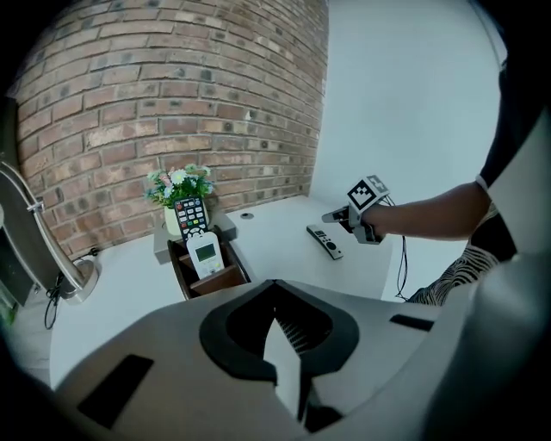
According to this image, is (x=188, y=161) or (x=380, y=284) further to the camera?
(x=188, y=161)

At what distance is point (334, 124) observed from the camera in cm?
65.9

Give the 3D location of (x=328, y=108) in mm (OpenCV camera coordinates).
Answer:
(348, -696, 643)

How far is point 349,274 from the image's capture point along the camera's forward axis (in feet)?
1.070

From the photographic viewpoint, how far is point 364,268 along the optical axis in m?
0.347

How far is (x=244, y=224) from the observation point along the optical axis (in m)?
0.496

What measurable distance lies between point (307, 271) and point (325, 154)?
2.497ft

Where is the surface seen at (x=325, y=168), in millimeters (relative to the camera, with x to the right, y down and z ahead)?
(344, -337, 804)

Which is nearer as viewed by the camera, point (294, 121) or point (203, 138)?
point (203, 138)

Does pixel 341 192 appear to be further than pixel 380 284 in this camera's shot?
Yes

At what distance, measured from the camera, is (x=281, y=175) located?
681 mm

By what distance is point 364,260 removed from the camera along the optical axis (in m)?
0.377

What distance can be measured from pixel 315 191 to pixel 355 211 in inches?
26.18

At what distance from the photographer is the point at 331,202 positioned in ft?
2.783

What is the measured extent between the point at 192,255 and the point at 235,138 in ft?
1.466

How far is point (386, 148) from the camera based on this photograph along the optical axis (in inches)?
20.29

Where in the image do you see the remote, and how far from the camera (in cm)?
(325, 243), 41.1 cm

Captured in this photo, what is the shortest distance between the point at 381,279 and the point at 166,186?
0.642 meters
